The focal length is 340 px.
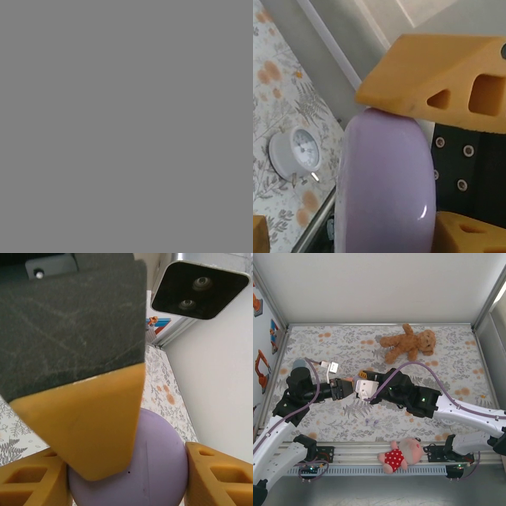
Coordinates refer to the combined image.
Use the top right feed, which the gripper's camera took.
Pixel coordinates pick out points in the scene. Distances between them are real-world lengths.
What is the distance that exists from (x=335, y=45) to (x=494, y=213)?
29.91 inches

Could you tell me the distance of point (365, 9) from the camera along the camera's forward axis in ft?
2.65

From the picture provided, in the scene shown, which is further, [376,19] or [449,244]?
[376,19]

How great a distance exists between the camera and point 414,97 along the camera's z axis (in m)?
0.08

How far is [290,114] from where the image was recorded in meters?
0.63

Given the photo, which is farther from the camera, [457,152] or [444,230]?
[457,152]

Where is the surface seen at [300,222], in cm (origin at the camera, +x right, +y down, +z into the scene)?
(-12.2, 14.8, 52.0)

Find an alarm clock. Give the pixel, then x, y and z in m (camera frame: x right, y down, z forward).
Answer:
(296, 152), at (-0.129, 0.040, 0.515)

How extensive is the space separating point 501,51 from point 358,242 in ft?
0.19

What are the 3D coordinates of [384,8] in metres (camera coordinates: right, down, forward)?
(0.012, -0.284, 0.799)

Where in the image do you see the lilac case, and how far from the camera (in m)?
(384, 216), 0.070 m

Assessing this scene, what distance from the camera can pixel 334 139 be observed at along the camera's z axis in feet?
2.42

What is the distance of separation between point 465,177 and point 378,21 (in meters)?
0.72

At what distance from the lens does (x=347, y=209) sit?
0.07 m

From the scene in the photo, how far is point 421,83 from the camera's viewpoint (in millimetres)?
81

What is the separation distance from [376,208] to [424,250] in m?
0.01

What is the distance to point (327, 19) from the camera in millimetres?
829

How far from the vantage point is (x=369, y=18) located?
813 millimetres

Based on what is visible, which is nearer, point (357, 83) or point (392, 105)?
point (392, 105)
